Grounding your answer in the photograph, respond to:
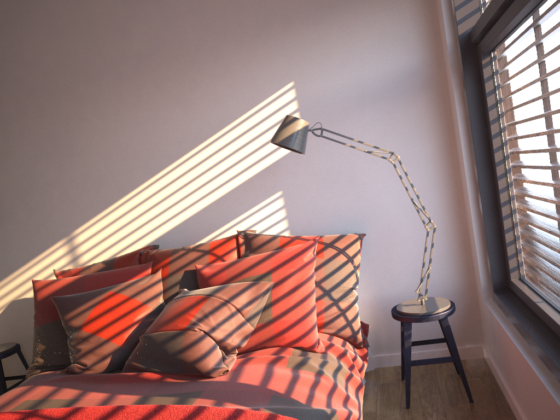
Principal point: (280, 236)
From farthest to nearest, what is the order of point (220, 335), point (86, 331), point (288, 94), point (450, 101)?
point (288, 94) → point (450, 101) → point (86, 331) → point (220, 335)

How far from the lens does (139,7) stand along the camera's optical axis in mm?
3087

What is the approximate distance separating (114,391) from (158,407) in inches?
22.8

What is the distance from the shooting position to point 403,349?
270 centimetres

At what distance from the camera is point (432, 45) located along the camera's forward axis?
109 inches

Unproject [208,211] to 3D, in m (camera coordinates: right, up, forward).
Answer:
(-0.47, 0.17, 3.20)

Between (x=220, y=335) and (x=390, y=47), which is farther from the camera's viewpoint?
(x=390, y=47)

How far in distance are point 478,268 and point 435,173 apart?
61cm

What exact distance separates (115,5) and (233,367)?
2436 mm

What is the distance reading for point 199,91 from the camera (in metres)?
3.09

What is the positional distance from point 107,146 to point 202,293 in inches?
58.7

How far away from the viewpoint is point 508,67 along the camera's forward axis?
7.05 feet

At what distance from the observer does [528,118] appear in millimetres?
1995

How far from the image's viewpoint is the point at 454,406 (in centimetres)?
248

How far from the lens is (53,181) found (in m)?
3.40

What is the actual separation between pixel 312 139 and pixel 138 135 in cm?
117

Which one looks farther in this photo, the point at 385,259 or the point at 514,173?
the point at 385,259

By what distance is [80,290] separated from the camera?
284 centimetres

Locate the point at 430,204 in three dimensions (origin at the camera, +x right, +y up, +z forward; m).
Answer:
(0.90, 0.19, 2.91)

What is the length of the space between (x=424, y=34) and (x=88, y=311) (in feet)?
7.96

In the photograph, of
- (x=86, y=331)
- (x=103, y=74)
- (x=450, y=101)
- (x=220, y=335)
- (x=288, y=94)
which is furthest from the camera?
(x=103, y=74)

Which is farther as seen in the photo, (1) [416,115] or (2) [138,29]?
(2) [138,29]

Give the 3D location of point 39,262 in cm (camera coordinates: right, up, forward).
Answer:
(-175, -19, 352)
